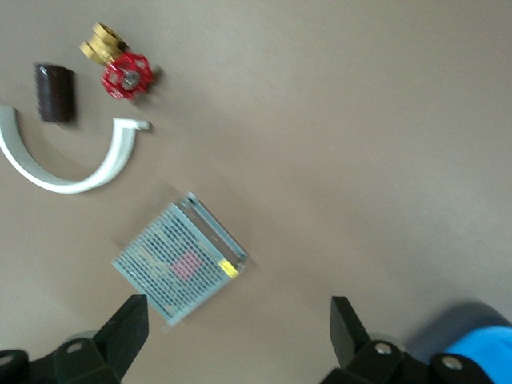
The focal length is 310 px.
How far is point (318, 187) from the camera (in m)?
0.33
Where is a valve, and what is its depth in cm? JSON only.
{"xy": [126, 76], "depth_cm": 29.9}
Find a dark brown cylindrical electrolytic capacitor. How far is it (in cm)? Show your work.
Position in the image: (54, 79)
Edge pixels: (53, 65), (57, 122)
Size in the image = √((57 − 53)² + (122 − 65)²) = 57 px
Physical size ≈ 5.9 cm
Depth = focal length × physical size ÷ size in the image = 310 × 5.9 ÷ 57 = 32.1 cm
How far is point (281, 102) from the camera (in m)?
0.32
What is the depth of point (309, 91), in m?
0.31
